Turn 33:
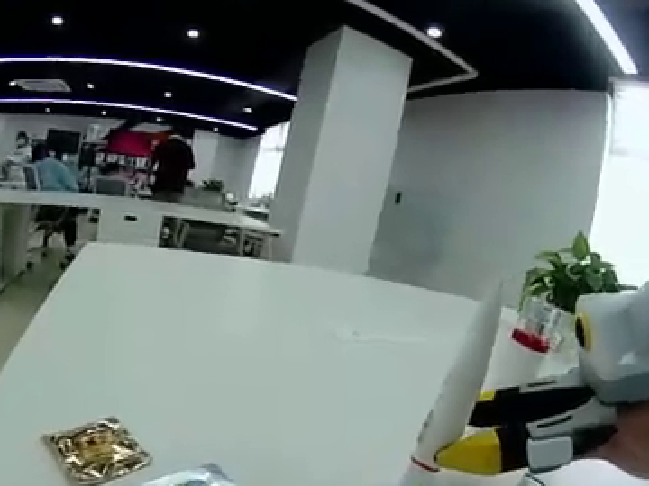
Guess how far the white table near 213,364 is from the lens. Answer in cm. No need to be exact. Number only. 38
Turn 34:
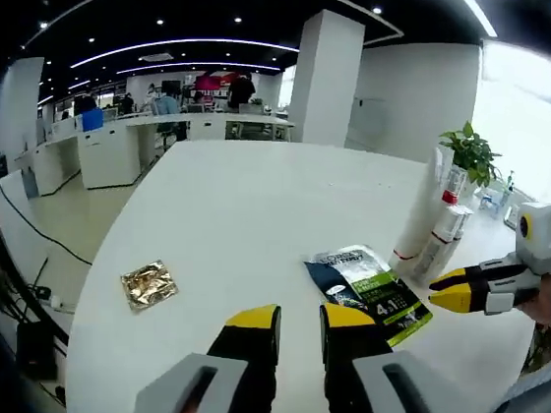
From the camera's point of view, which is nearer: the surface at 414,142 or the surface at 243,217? surface at 243,217
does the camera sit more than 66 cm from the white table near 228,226 No.
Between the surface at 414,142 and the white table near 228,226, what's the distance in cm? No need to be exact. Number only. 281
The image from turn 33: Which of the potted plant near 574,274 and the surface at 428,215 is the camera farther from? surface at 428,215
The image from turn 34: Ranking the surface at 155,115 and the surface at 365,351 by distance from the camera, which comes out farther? surface at 155,115
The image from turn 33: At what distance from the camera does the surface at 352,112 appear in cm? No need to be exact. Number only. 301
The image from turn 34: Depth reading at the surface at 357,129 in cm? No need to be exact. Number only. 323
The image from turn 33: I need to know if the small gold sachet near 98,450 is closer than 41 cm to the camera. Yes.
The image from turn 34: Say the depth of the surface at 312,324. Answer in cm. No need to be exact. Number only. 18
